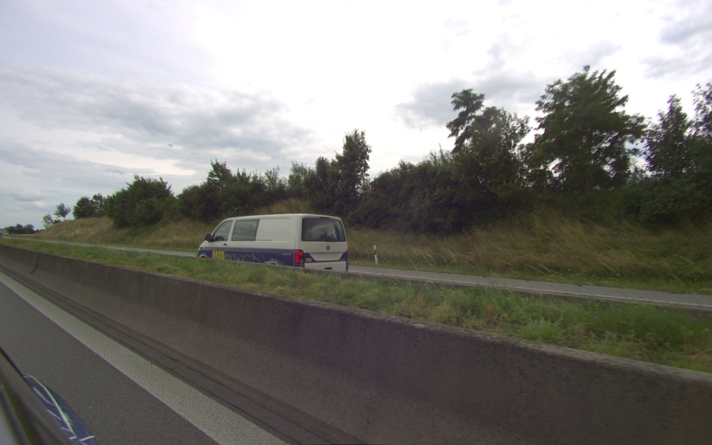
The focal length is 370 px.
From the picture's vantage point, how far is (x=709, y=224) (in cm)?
1595

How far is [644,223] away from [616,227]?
1.09 meters

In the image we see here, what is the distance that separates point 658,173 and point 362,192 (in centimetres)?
1863

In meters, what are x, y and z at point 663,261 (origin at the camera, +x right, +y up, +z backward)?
(12.18, -1.54, -14.42)

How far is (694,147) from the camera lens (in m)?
19.8

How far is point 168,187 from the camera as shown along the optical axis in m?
63.3

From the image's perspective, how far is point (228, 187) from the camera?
4018cm

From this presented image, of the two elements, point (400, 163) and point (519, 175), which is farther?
point (400, 163)

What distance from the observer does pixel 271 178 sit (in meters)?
45.1

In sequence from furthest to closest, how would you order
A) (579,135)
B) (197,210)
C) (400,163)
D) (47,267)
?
(197,210) > (400,163) > (579,135) > (47,267)

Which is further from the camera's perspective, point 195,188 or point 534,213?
point 195,188

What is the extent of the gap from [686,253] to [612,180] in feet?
27.0

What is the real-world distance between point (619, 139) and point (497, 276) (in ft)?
78.8

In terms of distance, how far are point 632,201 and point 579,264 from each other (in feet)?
17.2

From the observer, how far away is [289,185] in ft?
151

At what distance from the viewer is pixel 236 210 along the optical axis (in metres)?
41.4

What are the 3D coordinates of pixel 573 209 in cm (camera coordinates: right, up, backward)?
(1225, 64, -2029)

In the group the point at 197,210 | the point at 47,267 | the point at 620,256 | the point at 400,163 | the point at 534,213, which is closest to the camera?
the point at 47,267

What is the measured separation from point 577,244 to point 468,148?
8553mm

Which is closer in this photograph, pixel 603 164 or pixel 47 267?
pixel 47 267

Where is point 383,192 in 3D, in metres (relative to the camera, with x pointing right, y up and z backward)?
(2.44, 2.03, -26.97)

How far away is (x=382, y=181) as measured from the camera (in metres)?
28.7

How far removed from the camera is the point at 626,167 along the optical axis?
2153 centimetres
